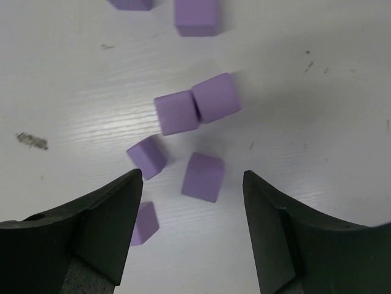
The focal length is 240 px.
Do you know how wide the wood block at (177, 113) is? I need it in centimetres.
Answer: 2.9 cm
